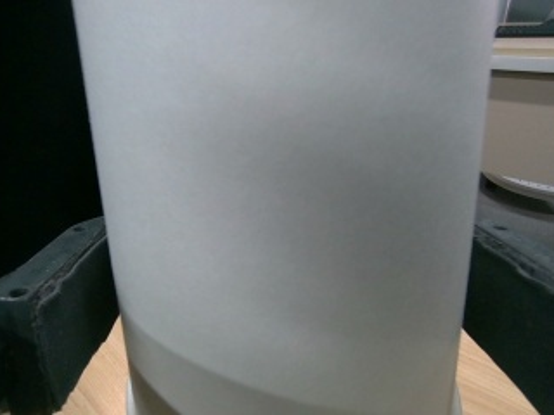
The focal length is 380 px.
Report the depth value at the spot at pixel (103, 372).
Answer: Approx. 394 millimeters
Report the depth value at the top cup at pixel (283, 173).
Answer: Approx. 51 millimeters
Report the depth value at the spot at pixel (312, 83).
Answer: Approx. 48 millimeters
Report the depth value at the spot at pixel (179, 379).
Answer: Approx. 65 millimeters
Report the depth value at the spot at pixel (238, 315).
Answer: Approx. 58 millimeters
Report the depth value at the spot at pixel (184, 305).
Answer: Approx. 60 millimeters
